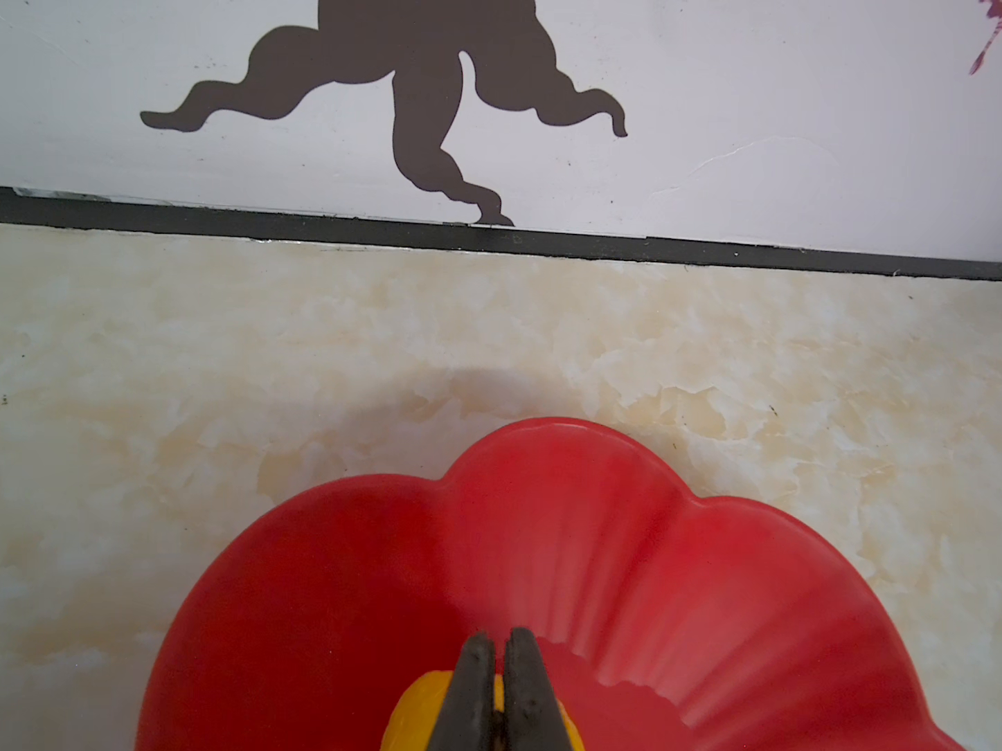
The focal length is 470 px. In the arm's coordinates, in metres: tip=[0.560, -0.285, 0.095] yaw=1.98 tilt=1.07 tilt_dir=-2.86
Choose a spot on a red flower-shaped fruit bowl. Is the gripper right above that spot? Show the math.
Red flower-shaped fruit bowl: at (730, 667)
Spot straight below the gripper: (442, 689)
Gap right in the image ~ 0.099 m
Gap up in the image ~ 0.006 m
Image right, in the arm's axes = (cos(yaw), sin(yaw)) = (cos(1.98), sin(1.98)) = (-0.398, 0.917)
Image up, in the arm's axes = (-sin(yaw), cos(yaw)) = (-0.917, -0.398)
Move = gap right * image right + gap up * image up = 0.099 * (-0.398, 0.917) + 0.006 * (-0.917, -0.398) = (-0.045, 0.088) m
New position = tip + move = (0.560, -0.285) + (-0.045, 0.088) = (0.515, -0.197) m
Length of the move = sqrt((-0.045)**2 + 0.088**2) = 0.099 m
Lined up (within 0.02 m)? 0.099 >= 0.02, so no
